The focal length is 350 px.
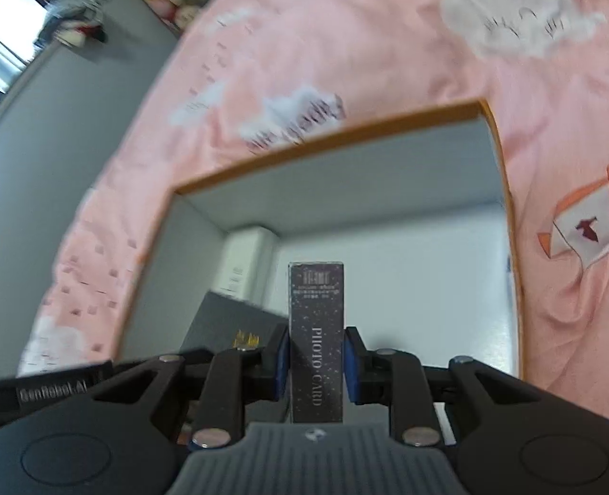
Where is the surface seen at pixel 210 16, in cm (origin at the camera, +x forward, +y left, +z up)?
(85.3, 27.6, 66.5)

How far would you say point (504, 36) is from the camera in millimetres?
330

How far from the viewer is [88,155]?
1325 mm

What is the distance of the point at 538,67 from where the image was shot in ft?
0.869

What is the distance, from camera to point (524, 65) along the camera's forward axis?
0.900 feet

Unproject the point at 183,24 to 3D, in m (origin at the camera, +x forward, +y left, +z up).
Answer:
(1.627, 0.683, 1.238)

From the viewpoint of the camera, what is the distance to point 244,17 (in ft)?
2.431

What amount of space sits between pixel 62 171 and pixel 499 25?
1533mm

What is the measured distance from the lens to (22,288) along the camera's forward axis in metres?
1.046

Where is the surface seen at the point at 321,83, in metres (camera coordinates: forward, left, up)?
(0.364, -0.017, 0.180)

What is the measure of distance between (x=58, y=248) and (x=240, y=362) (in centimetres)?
147.7

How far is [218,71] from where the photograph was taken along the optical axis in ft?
2.169

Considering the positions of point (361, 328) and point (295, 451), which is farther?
point (361, 328)

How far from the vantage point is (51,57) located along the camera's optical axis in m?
1.118

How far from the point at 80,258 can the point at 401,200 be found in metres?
0.545

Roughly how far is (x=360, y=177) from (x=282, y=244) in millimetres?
130

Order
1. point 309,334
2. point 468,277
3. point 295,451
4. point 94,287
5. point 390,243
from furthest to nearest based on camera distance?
point 94,287
point 390,243
point 468,277
point 309,334
point 295,451

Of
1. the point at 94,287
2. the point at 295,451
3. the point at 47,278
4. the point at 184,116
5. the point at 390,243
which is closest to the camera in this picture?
the point at 295,451

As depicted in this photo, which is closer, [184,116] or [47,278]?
[184,116]

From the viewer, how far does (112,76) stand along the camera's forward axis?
1409 millimetres

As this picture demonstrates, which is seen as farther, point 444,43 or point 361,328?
point 444,43

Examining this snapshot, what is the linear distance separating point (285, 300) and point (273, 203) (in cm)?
9.4

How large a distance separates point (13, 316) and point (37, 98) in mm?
883
